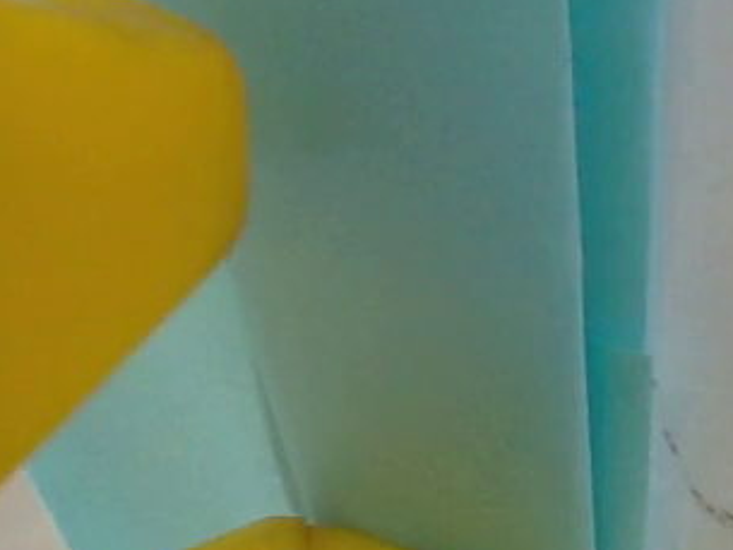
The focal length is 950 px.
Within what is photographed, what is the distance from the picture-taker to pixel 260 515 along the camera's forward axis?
0.101 m

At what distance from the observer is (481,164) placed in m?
0.081

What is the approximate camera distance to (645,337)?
0.077 metres

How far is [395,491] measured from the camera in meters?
0.091

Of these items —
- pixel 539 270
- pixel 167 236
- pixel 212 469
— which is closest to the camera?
pixel 167 236

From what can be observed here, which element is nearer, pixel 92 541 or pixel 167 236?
pixel 167 236

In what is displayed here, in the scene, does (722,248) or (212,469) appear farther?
(212,469)

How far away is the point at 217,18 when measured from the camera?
91 millimetres

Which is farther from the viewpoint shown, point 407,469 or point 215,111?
point 407,469

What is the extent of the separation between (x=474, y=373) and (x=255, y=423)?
0.026 metres

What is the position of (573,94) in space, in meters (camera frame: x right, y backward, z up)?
(0.017, -0.077, 0.015)

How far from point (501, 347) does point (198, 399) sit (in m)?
0.036

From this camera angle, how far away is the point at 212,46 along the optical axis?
0.063 meters

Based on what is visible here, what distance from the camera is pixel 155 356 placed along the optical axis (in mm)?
106

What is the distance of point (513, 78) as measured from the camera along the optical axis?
0.257ft

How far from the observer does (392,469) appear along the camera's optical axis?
91mm

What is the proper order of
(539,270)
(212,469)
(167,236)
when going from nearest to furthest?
(167,236), (539,270), (212,469)

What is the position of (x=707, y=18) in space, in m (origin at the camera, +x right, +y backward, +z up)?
(0.026, -0.072, 0.019)

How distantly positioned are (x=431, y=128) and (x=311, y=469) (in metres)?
0.037

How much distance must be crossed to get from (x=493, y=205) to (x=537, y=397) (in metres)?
0.017

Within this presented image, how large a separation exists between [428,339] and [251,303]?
0.020 meters

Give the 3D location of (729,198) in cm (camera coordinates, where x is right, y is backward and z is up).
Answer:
(2.7, -7.3, 0.6)
